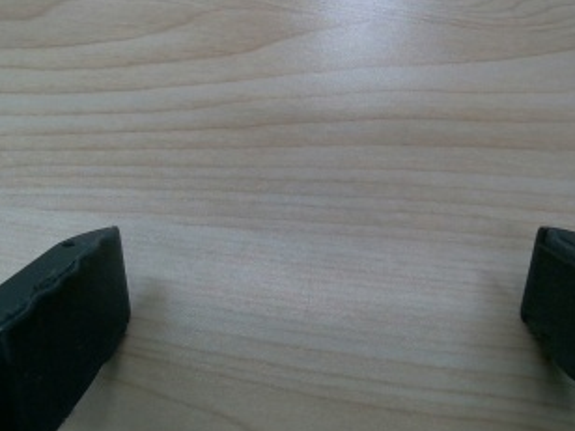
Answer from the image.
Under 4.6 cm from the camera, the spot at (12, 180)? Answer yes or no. No.
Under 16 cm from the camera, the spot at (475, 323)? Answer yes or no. Yes.
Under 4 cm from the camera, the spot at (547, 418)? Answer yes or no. No.
